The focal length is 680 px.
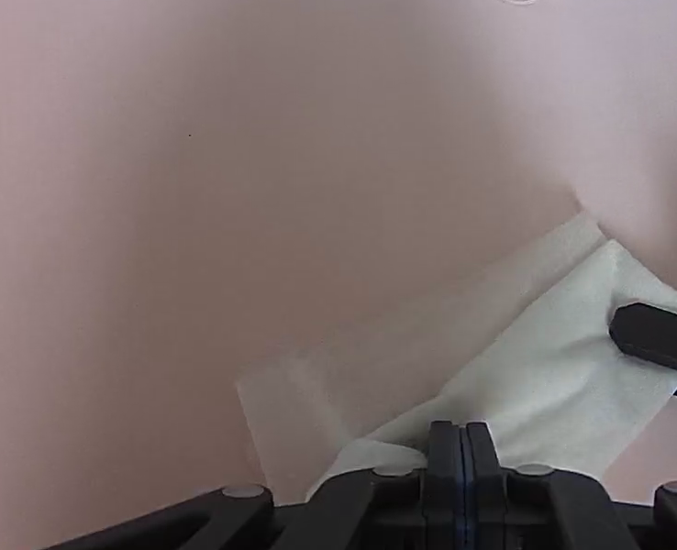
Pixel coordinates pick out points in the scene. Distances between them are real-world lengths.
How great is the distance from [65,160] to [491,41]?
17.4 cm

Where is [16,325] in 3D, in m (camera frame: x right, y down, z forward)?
(-0.075, 0.011, 0.147)

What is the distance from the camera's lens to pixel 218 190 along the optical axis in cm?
18.4

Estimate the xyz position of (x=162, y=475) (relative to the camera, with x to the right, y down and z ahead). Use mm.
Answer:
(-39, 43, 143)

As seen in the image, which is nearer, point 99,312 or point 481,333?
point 99,312

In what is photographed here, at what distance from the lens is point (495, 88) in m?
0.248

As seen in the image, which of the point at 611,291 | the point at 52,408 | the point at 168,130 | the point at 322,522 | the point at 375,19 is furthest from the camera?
the point at 375,19

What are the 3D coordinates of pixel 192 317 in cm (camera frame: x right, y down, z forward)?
(-3.5, 1.0, 16.4)

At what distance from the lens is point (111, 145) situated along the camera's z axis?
18.0cm

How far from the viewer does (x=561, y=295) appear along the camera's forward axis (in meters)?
0.202

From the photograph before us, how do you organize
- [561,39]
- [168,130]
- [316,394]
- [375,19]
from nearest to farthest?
[316,394] < [168,130] < [375,19] < [561,39]

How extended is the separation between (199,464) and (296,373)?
33 mm

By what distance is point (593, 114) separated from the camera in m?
0.263

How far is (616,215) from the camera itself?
9.32 inches

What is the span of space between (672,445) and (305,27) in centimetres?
18.6

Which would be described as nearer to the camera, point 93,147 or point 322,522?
point 322,522

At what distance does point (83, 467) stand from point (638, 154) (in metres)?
0.235

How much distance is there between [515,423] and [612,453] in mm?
35

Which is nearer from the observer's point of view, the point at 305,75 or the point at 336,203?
the point at 336,203

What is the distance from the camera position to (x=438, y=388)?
0.177m

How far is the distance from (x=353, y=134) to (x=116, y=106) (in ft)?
0.241

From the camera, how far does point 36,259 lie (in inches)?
6.17

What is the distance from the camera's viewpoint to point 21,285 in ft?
0.500
